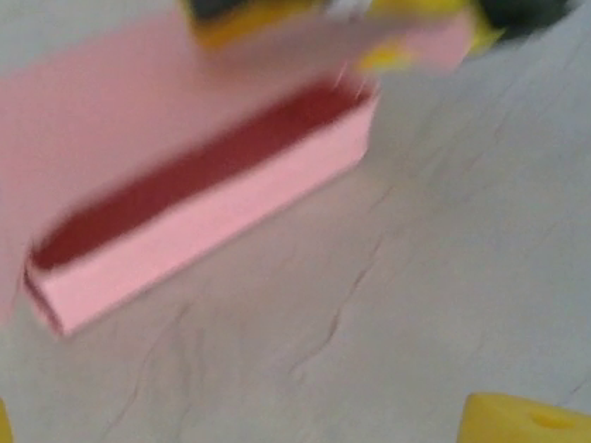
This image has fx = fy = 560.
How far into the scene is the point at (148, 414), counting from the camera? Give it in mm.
176 millimeters
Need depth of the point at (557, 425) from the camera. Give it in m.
0.082 meters
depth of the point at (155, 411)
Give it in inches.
7.0 inches
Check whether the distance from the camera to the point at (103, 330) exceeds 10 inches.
no
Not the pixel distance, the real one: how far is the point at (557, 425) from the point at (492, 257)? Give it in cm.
15.1 centimeters
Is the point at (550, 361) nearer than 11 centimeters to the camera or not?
no
